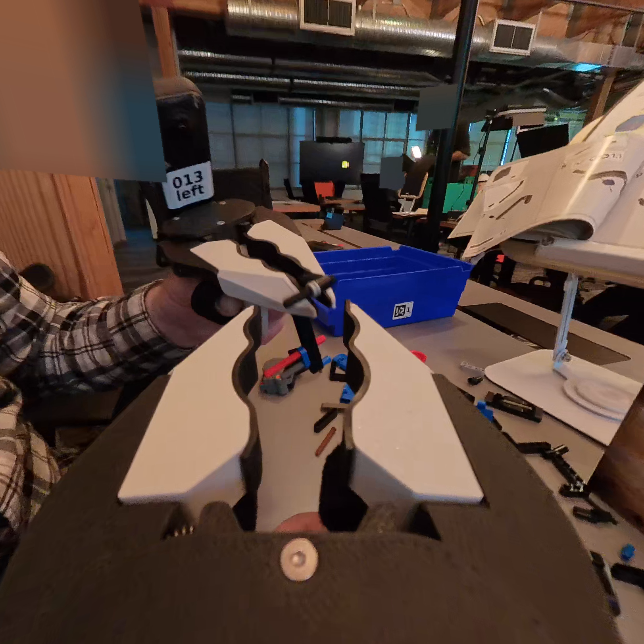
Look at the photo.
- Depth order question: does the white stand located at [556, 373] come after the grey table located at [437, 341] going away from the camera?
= no
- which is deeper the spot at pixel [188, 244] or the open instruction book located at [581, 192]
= open instruction book located at [581, 192]
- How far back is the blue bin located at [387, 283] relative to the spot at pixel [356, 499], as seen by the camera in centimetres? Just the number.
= 28.1
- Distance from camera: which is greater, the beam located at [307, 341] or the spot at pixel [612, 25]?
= spot at pixel [612, 25]
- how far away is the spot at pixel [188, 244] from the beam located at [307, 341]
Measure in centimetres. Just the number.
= 10.9
